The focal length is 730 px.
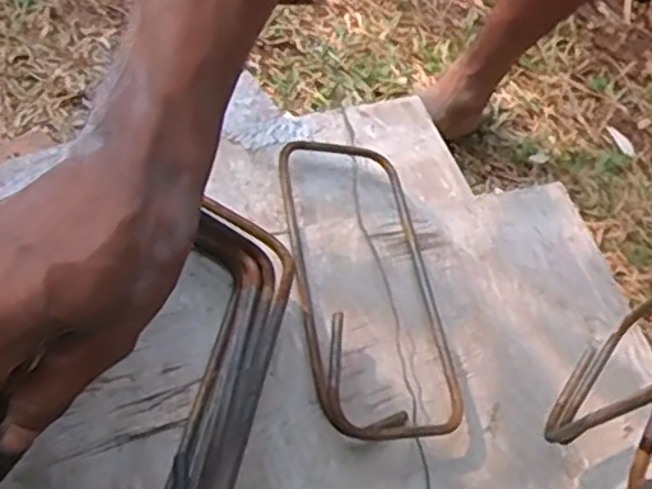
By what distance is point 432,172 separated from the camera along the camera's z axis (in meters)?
0.685

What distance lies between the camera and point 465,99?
0.793 metres

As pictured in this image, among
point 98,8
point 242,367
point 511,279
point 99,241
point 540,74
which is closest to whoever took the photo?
point 99,241

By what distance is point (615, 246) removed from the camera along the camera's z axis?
82.0 centimetres

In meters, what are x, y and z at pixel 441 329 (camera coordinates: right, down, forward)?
(0.090, 0.066, 0.575)

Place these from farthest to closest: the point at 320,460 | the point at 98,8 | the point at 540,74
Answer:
the point at 540,74
the point at 98,8
the point at 320,460

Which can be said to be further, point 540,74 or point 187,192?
point 540,74

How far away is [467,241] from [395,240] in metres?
0.079

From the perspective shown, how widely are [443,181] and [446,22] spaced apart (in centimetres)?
41.7

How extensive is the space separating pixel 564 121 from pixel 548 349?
42.7 centimetres

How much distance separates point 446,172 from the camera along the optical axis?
2.269 feet

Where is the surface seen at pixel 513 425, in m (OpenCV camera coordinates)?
(0.147, 0.142, 0.577)

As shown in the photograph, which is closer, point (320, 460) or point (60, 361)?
point (60, 361)

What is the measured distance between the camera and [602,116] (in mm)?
983

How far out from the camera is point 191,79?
27.3cm

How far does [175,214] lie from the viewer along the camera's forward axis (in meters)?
0.280

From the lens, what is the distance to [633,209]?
0.866 m

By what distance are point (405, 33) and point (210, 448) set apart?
723mm

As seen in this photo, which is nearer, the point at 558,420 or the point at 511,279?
the point at 558,420

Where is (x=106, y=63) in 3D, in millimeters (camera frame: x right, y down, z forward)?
(-260, -215, 860)

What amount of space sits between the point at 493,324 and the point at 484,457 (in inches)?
4.45

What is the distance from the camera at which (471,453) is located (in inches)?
21.55

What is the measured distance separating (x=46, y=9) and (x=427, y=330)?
2.065 feet
